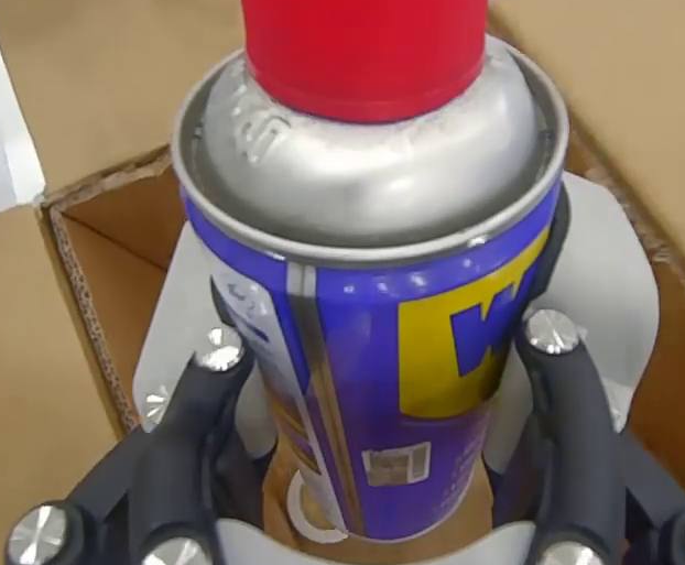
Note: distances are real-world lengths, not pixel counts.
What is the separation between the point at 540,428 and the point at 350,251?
40 millimetres

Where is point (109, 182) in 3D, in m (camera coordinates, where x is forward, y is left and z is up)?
(0.244, 0.108, 0.045)

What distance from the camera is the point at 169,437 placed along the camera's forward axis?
80 mm

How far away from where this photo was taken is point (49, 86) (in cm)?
24.9

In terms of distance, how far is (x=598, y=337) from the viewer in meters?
0.09

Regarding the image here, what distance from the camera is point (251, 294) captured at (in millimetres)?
82

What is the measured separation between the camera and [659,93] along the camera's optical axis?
21.8 centimetres

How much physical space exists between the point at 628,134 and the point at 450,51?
0.20 metres

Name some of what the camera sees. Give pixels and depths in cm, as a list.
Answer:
- spray can [370, 317]: 7.8 cm

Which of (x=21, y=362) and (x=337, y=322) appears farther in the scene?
(x=21, y=362)

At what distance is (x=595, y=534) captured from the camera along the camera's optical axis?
0.06 meters

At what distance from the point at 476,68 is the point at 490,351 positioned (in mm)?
49

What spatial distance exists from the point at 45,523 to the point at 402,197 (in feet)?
0.21

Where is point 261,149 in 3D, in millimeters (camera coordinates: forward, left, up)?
(74, 12, 19)

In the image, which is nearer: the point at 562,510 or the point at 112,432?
the point at 562,510

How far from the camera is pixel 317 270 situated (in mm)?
74

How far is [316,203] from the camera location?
2.81 inches

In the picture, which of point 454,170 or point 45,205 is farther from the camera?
point 45,205
